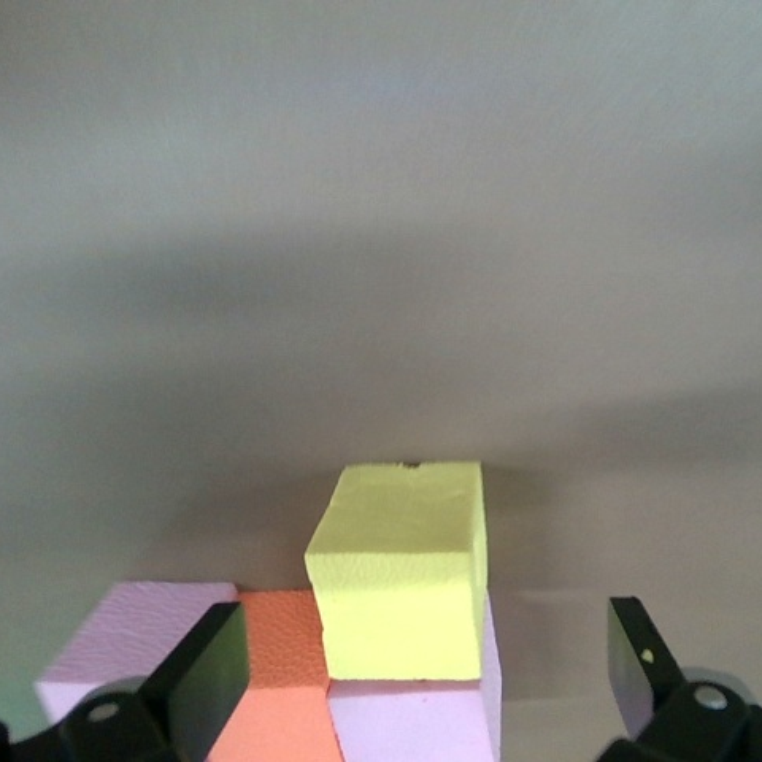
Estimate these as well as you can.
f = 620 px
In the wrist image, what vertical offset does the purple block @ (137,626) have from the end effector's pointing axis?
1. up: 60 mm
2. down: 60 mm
2
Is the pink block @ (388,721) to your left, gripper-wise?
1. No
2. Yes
2
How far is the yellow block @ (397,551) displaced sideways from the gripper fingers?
Left: 13 mm
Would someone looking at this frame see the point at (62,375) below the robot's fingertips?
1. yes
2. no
2
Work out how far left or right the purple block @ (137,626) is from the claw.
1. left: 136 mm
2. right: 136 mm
1
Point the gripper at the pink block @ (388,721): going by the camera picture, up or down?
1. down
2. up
1
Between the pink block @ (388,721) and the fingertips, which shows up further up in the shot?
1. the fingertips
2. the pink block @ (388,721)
1
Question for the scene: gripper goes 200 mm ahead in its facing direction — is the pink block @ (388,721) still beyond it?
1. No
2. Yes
1
